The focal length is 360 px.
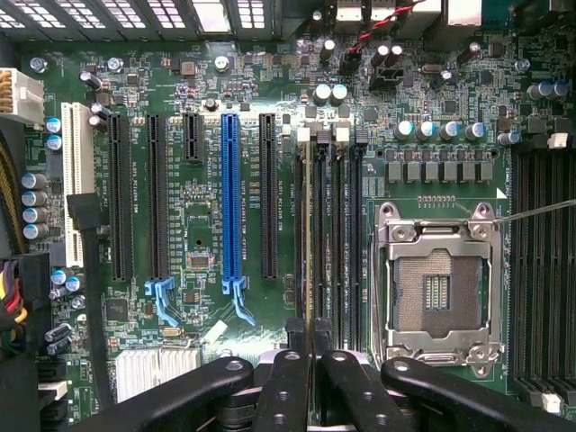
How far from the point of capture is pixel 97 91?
0.196 m

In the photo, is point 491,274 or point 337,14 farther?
point 491,274

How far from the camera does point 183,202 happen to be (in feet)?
0.657

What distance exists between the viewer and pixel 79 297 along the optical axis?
0.198 meters

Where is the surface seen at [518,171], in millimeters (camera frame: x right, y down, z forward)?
(134, -28, 203)

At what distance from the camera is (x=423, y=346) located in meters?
0.202

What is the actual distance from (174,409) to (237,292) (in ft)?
0.356

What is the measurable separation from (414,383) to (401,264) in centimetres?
11.2

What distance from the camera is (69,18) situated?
17.2cm

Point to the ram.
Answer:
[309,233]

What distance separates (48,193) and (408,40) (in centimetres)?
22.1

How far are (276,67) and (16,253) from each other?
17.8 cm

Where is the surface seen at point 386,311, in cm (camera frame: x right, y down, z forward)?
(5.7, 5.2, 20.2)

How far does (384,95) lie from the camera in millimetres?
201

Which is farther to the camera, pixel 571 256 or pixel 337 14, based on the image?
pixel 571 256

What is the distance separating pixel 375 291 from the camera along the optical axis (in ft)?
0.665

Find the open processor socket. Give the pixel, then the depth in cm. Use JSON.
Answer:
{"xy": [439, 288], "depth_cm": 20.2}

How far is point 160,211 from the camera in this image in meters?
0.198
